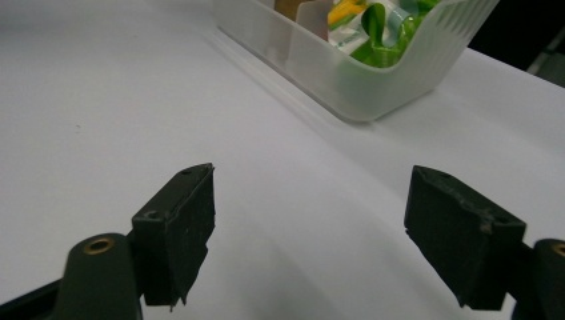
**Question:** If I'm looking through this camera, how far away is the point at (x=49, y=50)? Give it in mm.
**Answer:** 253

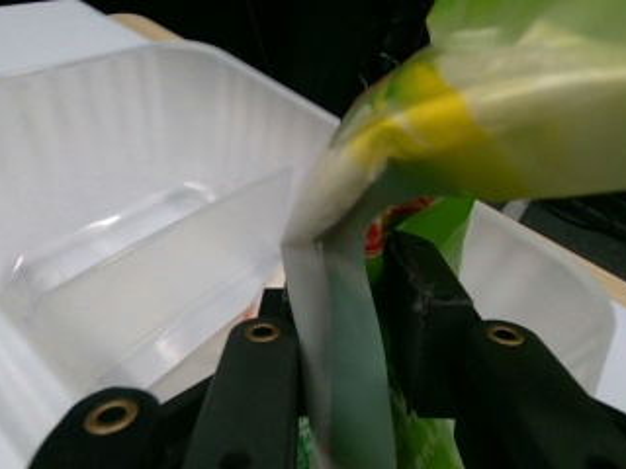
**Question:** If I'm looking through this camera, how far away is the point at (x=564, y=255)? Give it in mm.
**Answer:** 162

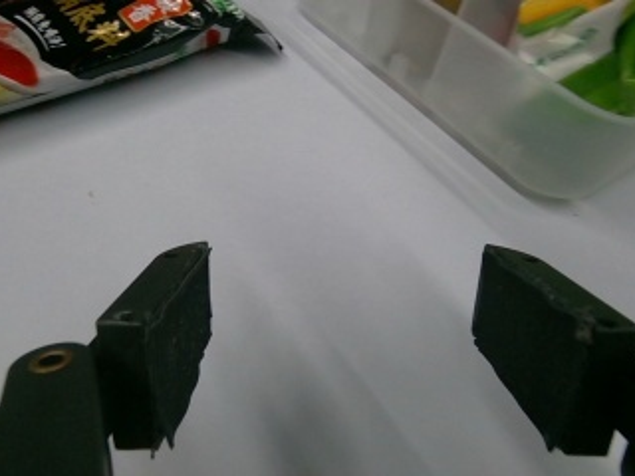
**Question:** If I'm looking through this camera, how far away is the point at (x=12, y=308)? Give it in mm.
**Answer:** 139

